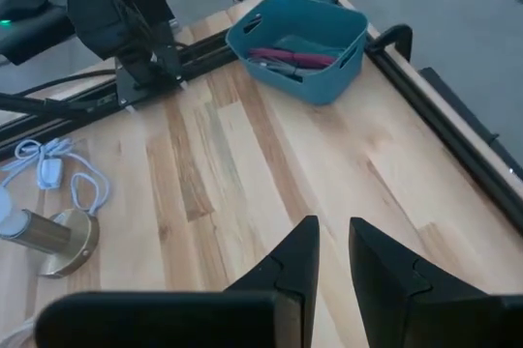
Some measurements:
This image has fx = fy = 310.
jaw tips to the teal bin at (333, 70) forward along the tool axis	35.8 centimeters
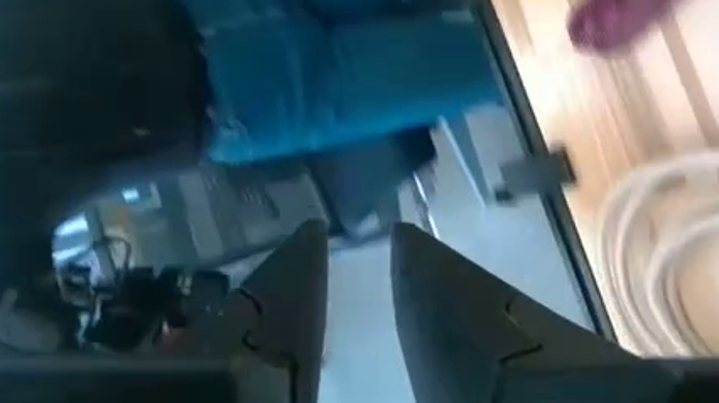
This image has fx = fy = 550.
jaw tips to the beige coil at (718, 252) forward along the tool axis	14.0 centimeters
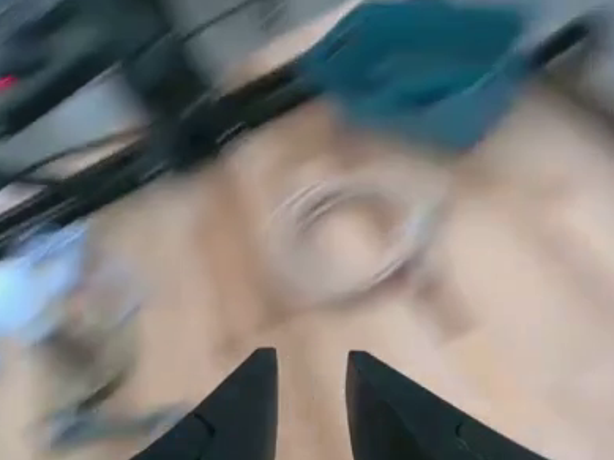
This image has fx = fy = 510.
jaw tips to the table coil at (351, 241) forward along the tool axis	38.2 centimeters
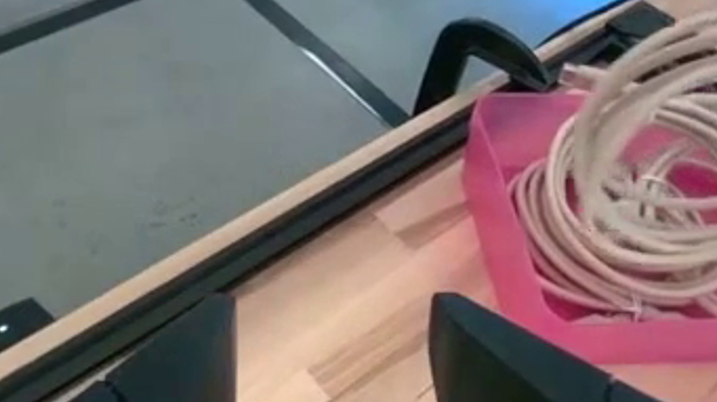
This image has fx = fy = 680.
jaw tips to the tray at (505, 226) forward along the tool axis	30.6 centimeters
